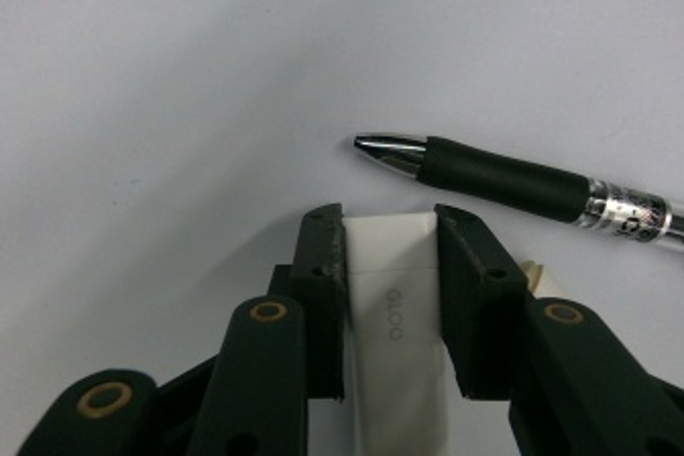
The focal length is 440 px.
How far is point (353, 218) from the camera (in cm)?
8.9
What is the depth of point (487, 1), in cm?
10.9
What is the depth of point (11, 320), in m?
0.111
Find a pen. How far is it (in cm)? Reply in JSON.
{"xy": [573, 198], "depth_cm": 9.9}
